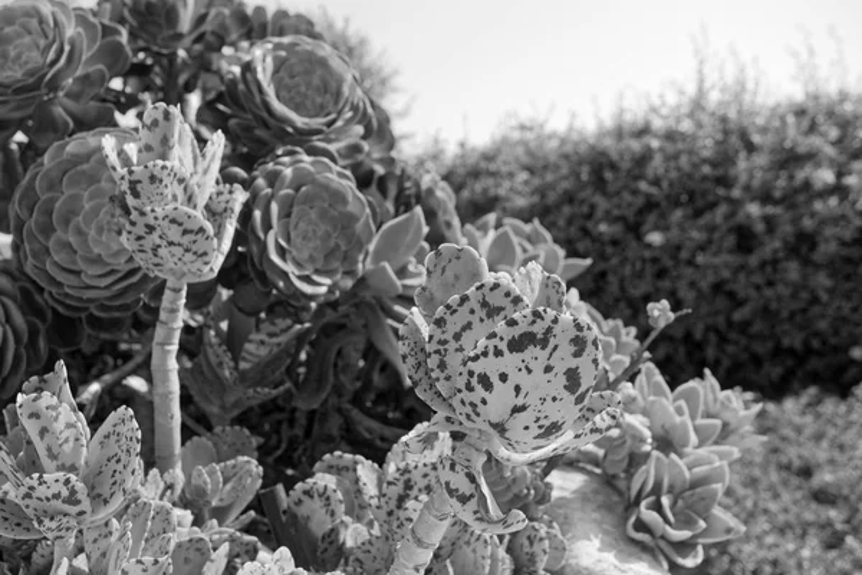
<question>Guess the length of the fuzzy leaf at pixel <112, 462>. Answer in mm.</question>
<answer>66 mm</answer>
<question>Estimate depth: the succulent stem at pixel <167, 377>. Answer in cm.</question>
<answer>94.5 cm</answer>
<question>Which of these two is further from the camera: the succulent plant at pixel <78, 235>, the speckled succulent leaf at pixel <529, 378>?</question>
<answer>The succulent plant</answer>
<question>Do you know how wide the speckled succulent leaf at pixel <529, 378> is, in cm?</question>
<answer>6.3 cm</answer>
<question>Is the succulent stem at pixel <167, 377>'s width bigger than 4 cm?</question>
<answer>No</answer>
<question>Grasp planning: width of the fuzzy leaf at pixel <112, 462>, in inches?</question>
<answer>1.2 in</answer>
